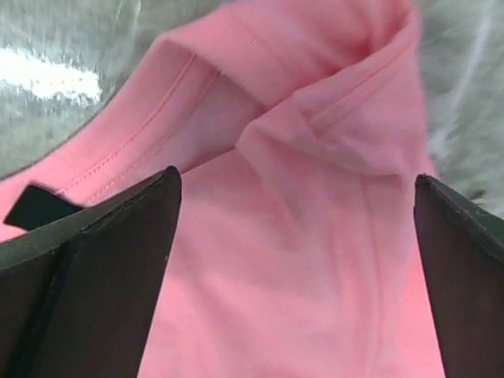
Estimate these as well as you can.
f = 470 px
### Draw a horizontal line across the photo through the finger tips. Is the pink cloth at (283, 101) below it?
no

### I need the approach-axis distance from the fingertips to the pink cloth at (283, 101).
around 0.029 metres

